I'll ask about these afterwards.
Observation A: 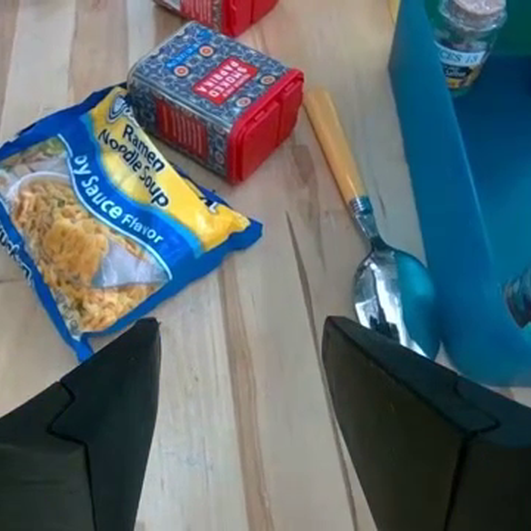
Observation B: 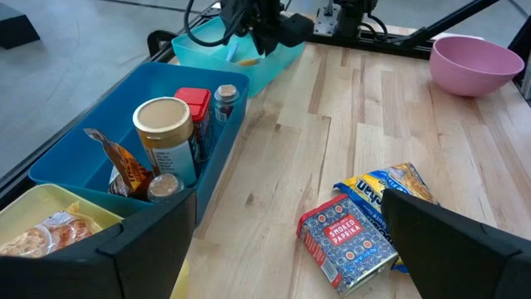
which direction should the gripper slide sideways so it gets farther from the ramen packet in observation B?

left

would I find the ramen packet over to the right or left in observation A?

left

